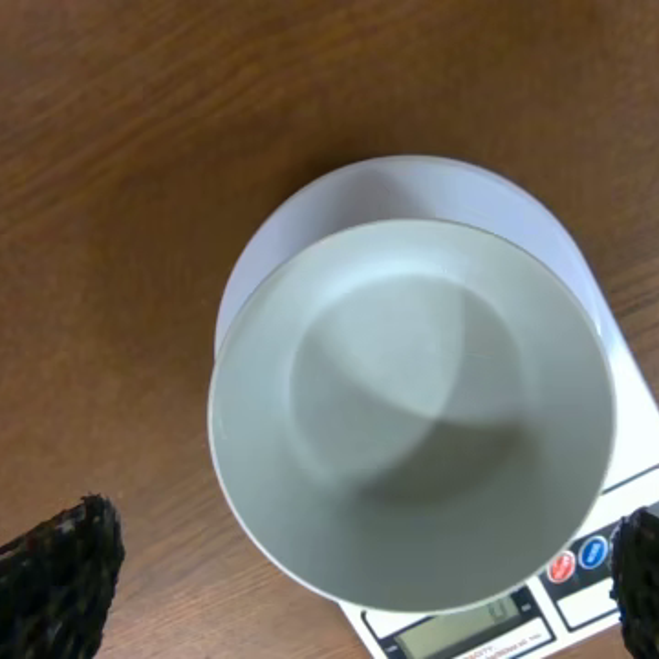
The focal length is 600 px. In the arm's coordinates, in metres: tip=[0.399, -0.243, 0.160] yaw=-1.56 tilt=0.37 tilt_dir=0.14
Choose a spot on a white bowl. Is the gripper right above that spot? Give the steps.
White bowl: at (410, 420)
Spot straight below the gripper: (392, 392)
Gap right in the picture: about 0.007 m
Gap up in the picture: about -0.010 m
Picture right, in the arm's axes = (cos(yaw), sin(yaw)) = (cos(-1.56), sin(-1.56)) = (0.011, -1.000)
Picture up, in the arm's axes = (-sin(yaw), cos(yaw)) = (1.000, 0.011)
Move = gap right * picture right + gap up * picture up = 0.007 * (0.011, -1.000) + (-0.010) * (1.000, 0.011) = (-0.010, -0.007) m
Target = tip + move = (0.399, -0.243) + (-0.010, -0.007) = (0.389, -0.250) m
Distance to move = sqrt((-0.010)^2 + (-0.007)^2) = 0.012 m
Lined up (within 0.02 m)? 0.012 < 0.02, so yes
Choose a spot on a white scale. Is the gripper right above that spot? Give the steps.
White scale: at (403, 185)
Spot straight below the gripper: (392, 392)
Gap right in the picture: about 0.003 m
Gap up in the picture: about 0.075 m
Picture right, in the arm's axes = (cos(yaw), sin(yaw)) = (cos(-1.56), sin(-1.56)) = (0.011, -1.000)
Picture up, in the arm's axes = (-sin(yaw), cos(yaw)) = (1.000, 0.011)
Move = gap right * picture right + gap up * picture up = 0.003 * (0.011, -1.000) + 0.075 * (1.000, 0.011) = (0.075, -0.002) m
Target = tip + move = (0.399, -0.243) + (0.075, -0.002) = (0.474, -0.245) m
Distance to move = sqrt(0.075^2 + (-0.002)^2) = 0.075 m
Lined up (within 0.02 m)? 0.075 >= 0.02, so no
